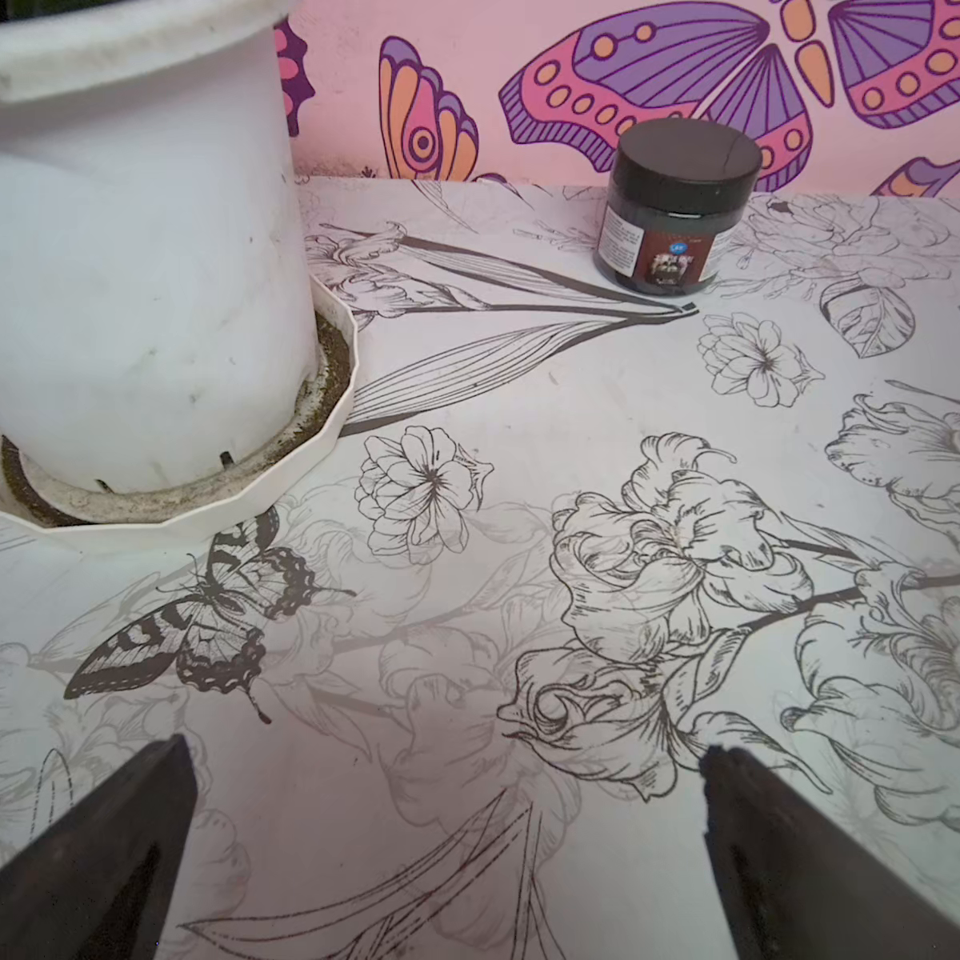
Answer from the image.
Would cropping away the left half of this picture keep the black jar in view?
yes

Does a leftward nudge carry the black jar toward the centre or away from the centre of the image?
toward the centre

